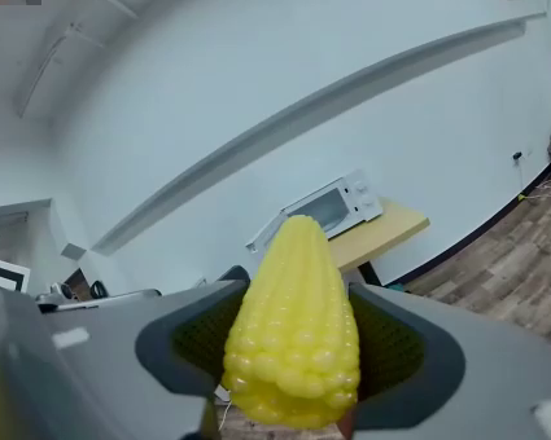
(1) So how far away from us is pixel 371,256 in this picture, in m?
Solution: About 0.675 metres
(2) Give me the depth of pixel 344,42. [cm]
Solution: About 85.9 centimetres
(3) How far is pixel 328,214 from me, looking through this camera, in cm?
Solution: About 103.3 centimetres
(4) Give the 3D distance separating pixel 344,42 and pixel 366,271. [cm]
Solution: About 139.4 centimetres
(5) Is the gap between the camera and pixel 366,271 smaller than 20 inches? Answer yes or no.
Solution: No
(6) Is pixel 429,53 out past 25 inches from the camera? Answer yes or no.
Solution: Yes
